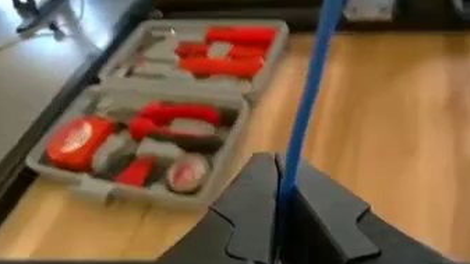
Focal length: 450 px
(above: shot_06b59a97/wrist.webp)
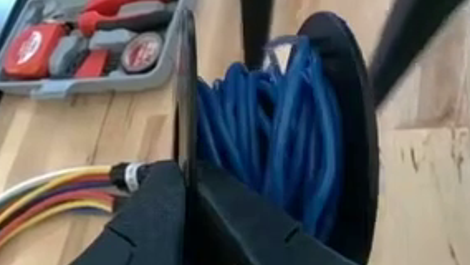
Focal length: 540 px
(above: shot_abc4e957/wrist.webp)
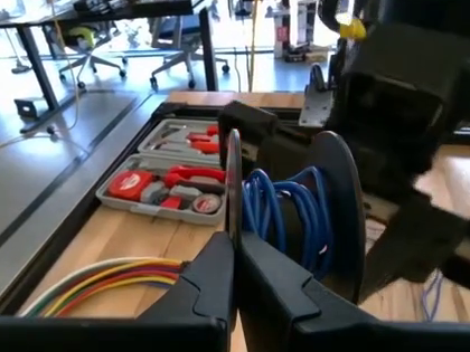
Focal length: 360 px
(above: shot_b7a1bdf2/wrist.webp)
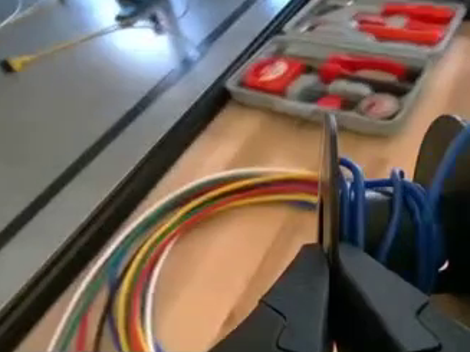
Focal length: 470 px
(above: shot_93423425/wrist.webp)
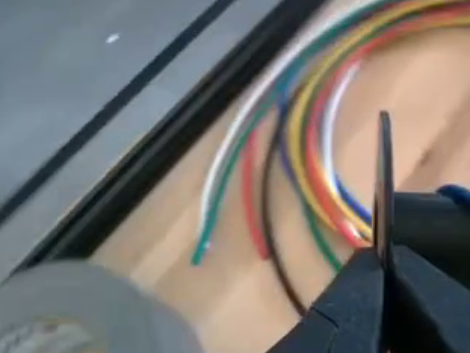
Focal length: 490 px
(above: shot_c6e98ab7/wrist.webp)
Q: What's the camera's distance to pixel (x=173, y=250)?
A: 31.5cm
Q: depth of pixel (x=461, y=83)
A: 30.6cm
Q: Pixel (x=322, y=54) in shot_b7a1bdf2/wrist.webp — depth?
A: 337.7cm
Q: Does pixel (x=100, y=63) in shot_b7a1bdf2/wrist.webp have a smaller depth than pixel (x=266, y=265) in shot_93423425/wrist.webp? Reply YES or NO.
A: NO
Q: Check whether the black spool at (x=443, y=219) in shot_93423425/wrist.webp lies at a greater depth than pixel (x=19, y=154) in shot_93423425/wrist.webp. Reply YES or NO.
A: NO
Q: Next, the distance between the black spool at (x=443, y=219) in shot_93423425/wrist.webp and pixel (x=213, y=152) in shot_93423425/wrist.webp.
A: 37.6cm
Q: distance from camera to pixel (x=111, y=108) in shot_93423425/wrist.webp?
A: 222.8cm
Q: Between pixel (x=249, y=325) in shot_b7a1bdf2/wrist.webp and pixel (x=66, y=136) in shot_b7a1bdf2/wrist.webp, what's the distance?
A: 285.5cm
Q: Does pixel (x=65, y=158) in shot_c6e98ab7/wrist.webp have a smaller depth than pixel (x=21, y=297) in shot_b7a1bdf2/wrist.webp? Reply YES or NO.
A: NO
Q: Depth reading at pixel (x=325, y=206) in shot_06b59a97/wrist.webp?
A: 7.6cm
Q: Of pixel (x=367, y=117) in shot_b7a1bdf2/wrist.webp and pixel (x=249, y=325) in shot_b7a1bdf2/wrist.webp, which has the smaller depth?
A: pixel (x=249, y=325) in shot_b7a1bdf2/wrist.webp
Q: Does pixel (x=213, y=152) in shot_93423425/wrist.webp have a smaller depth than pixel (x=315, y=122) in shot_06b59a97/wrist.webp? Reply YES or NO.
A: NO
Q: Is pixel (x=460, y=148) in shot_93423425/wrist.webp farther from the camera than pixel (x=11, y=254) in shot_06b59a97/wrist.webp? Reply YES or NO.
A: NO
